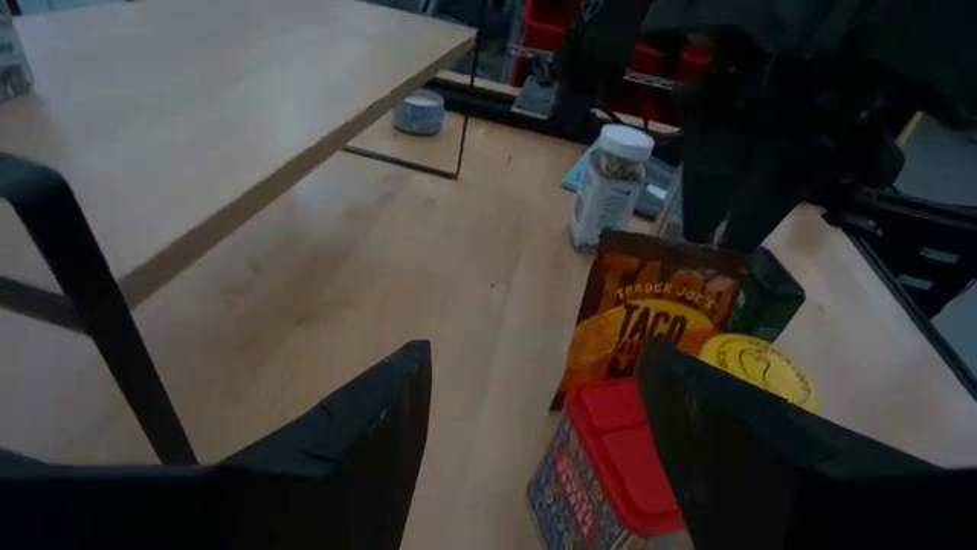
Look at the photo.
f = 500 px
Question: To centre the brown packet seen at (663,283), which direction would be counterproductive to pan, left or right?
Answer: Left

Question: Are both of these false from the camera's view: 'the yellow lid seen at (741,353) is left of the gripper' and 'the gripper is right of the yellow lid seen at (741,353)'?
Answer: Yes

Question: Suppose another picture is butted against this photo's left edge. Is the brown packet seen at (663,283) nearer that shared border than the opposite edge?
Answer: No

